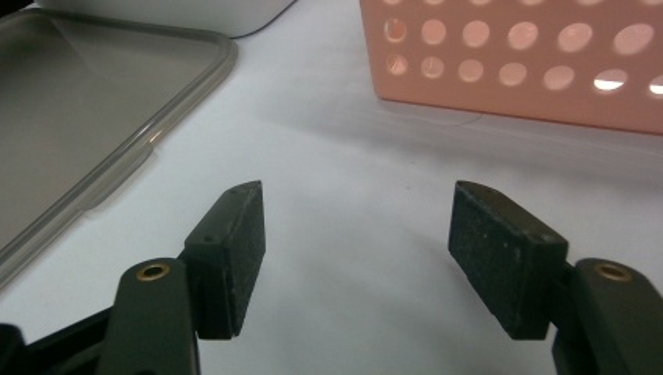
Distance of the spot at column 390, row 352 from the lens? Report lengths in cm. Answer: Around 9.8 cm.
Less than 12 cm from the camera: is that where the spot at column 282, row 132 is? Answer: No.
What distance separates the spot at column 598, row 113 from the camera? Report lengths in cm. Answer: Around 12.6 cm.
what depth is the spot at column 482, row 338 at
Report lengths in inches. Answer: Around 3.7 in.
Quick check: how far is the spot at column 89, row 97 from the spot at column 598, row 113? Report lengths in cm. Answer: Around 28.0 cm.
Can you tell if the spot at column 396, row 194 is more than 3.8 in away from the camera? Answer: Yes.
